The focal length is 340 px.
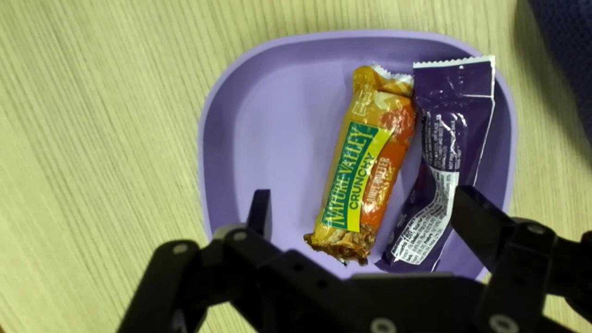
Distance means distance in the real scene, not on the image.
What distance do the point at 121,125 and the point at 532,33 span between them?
0.864 ft

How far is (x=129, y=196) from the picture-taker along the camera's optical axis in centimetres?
23.9

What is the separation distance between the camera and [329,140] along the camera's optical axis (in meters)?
0.22

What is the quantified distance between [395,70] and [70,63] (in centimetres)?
20.3

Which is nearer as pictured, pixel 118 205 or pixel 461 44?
pixel 461 44

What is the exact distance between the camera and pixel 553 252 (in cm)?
10.3

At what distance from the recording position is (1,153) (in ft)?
0.76

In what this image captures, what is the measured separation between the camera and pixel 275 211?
0.24 m

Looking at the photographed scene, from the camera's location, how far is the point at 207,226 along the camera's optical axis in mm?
210

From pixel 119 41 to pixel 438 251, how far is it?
0.779 ft

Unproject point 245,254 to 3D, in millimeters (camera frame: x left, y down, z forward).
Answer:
(16, 27, 101)

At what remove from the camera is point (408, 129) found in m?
0.19

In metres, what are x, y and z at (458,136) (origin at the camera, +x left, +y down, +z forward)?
(-0.086, -0.014, 0.182)

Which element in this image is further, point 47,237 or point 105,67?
point 47,237

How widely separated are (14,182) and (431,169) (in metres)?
0.28

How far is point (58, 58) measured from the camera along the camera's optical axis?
212 mm

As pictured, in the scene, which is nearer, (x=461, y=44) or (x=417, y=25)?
(x=461, y=44)
